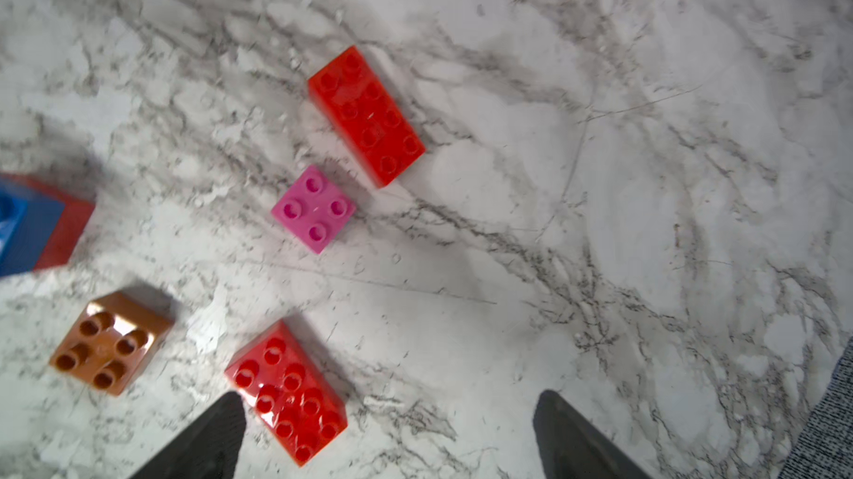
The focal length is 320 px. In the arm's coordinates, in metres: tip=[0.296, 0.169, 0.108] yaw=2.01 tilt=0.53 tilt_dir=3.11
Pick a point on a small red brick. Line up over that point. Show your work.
Small red brick: pixel (68, 233)
Spot straight below the gripper: (352, 324)
Gap right in the image ≈ -0.135 m
Gap up in the image ≈ 0.049 m
Image right, in the arm's axes = (cos(yaw), sin(yaw)) = (cos(2.01), sin(2.01)) = (-0.425, 0.905)
Image up, in the arm's axes = (-sin(yaw), cos(yaw)) = (-0.905, -0.425)
Move = gap right · image right + gap up · image up = -0.135 · (-0.425, 0.905) + 0.049 · (-0.905, -0.425) = (0.013, -0.143) m
Goal = tip + move = (0.296, 0.169) + (0.013, -0.143) = (0.309, 0.026) m
Distance to move = √(0.013² + (-0.143)²) = 0.144 m
Already lined up (within 0.02 m)? 0.144 ≥ 0.02, so no
